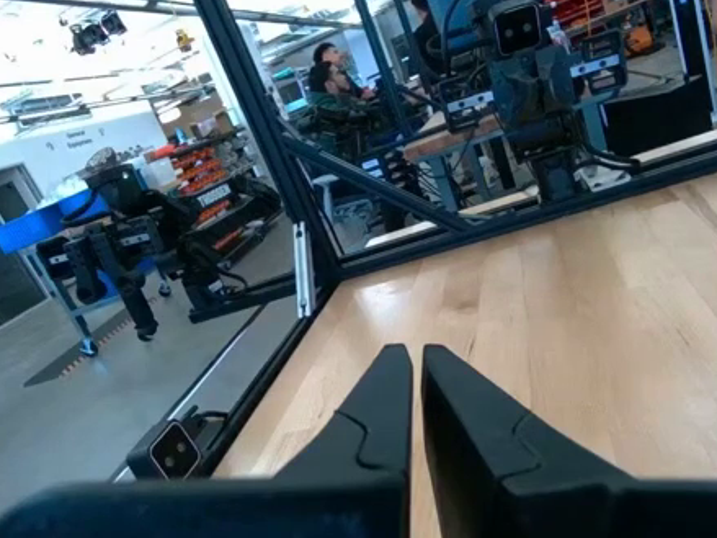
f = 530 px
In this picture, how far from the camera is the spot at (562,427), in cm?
I'd estimate 34.2 cm.
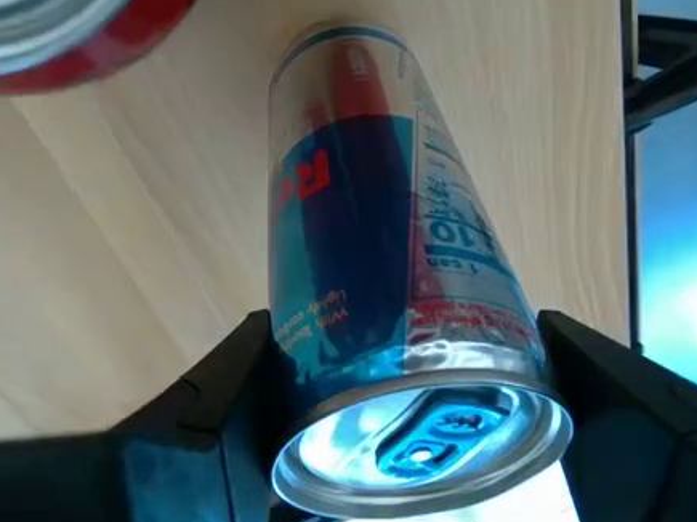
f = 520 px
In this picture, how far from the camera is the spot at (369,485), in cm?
I'd estimate 9.6 cm.
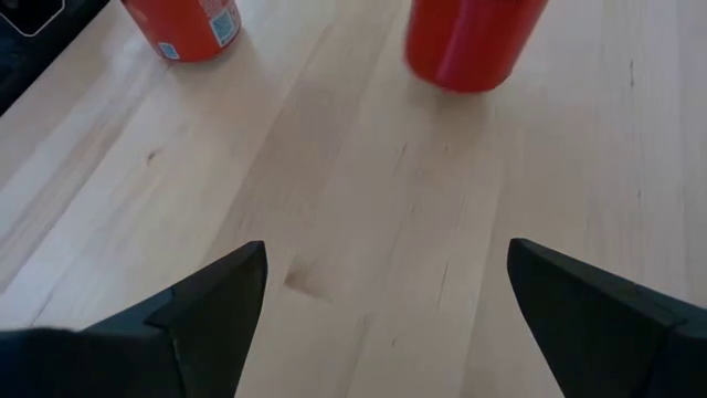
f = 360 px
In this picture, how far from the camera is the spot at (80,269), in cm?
I'd estimate 19.0 cm.
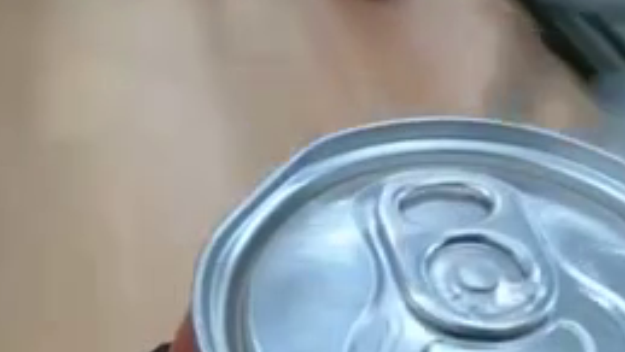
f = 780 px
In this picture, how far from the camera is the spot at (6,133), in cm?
I'd estimate 40.1 cm.
